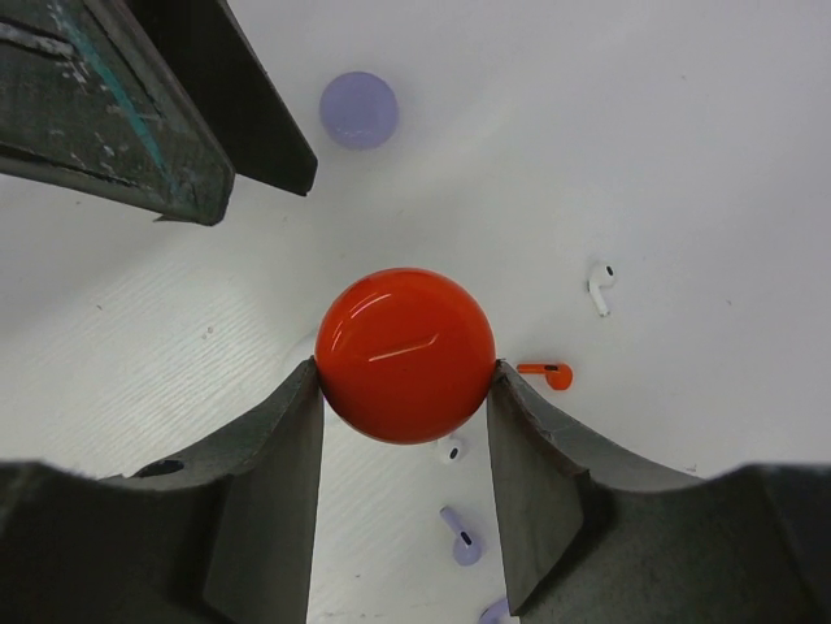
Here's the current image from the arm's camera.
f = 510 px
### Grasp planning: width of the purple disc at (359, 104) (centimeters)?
4.8

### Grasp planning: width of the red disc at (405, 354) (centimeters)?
4.7

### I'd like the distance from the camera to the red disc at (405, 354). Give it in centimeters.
13.1

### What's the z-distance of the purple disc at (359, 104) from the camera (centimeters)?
31.5

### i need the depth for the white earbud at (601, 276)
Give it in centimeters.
31.0

